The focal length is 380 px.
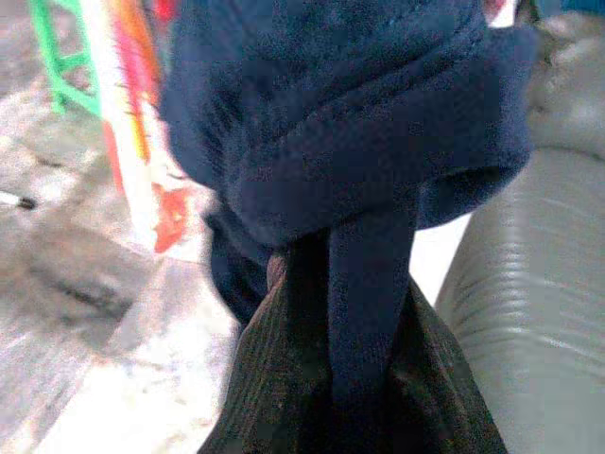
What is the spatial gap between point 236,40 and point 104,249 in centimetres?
97.9

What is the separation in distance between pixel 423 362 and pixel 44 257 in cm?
103.1

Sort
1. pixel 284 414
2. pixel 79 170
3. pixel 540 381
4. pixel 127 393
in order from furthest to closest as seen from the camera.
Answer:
pixel 79 170 → pixel 127 393 → pixel 540 381 → pixel 284 414

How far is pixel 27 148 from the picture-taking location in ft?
3.480

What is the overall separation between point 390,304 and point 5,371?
93.6 cm

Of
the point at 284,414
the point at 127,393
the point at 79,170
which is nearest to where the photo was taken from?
the point at 284,414

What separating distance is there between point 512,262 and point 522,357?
0.127m

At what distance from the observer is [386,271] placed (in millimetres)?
60

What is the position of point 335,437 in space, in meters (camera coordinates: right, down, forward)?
(0.005, 0.035, 0.063)

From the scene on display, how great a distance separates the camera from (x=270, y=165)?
0.066 m

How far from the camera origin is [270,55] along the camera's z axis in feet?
0.219

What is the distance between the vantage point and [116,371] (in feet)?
2.534

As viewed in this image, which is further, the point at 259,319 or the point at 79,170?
the point at 79,170

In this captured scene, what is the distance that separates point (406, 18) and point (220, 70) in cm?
3.7

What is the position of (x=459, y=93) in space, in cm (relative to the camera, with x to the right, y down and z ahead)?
(2.3, -1.9, 5.7)

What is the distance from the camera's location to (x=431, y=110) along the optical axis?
57 mm

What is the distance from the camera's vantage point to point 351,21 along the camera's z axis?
0.060 meters

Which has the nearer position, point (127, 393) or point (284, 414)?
point (284, 414)

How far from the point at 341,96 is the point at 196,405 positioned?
82.8 centimetres

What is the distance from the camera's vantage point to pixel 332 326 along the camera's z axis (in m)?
0.062

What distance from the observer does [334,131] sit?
60 millimetres

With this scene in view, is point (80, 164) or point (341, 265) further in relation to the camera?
point (80, 164)

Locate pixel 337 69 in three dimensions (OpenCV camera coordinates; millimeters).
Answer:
(5, -25, 62)
